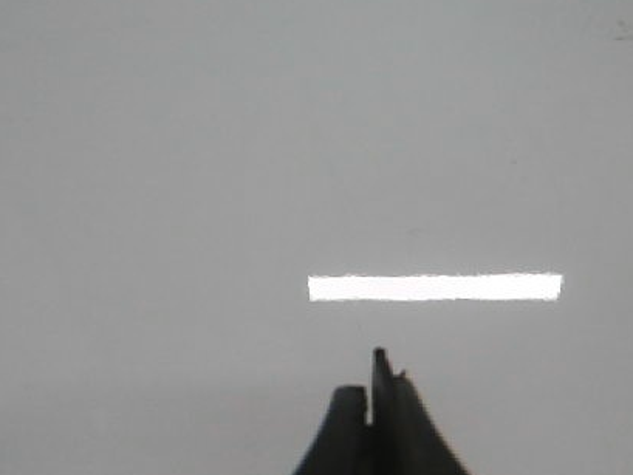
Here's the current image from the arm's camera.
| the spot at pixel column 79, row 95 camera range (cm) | 35 |
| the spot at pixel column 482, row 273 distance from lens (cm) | 33 |
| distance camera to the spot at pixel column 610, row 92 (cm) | 33 |
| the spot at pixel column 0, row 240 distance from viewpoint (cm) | 34 |
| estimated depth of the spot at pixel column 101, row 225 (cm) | 34 |
